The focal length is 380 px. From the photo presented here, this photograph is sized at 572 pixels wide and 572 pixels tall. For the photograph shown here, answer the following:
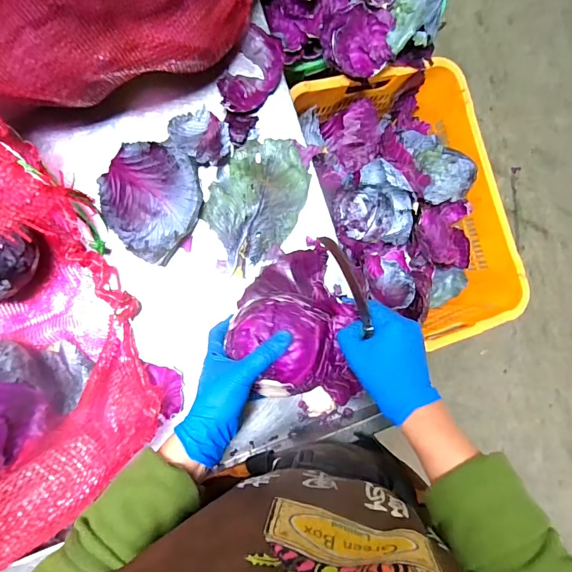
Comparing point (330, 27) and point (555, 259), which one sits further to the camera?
point (555, 259)

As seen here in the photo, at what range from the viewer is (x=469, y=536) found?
315mm

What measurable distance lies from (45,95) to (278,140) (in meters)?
0.284

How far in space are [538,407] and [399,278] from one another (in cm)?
117.5

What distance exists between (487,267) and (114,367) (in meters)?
0.834

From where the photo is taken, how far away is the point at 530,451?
1492 millimetres

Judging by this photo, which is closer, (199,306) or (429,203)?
(199,306)

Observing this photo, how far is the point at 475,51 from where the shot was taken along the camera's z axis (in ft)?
4.843

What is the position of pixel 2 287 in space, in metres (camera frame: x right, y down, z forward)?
(-0.322, 0.002, 0.432)

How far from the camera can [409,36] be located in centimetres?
75.6

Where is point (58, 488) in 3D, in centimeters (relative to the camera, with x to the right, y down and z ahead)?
(-23.5, 20.9, 39.3)

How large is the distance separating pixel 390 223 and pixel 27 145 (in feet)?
1.992

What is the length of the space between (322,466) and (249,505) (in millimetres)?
120

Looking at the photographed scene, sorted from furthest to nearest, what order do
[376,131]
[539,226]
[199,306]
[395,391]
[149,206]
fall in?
1. [539,226]
2. [376,131]
3. [199,306]
4. [149,206]
5. [395,391]

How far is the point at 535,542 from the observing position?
0.301 metres

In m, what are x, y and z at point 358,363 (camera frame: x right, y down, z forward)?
(0.077, 0.083, 0.407)

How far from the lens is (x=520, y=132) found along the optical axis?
4.901 feet

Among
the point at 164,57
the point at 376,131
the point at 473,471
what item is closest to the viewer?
the point at 473,471

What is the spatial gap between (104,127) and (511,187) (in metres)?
1.508

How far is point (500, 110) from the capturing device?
1483 mm

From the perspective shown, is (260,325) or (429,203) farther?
(429,203)

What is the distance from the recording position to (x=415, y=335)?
39.5 centimetres

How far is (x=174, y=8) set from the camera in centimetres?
40.9
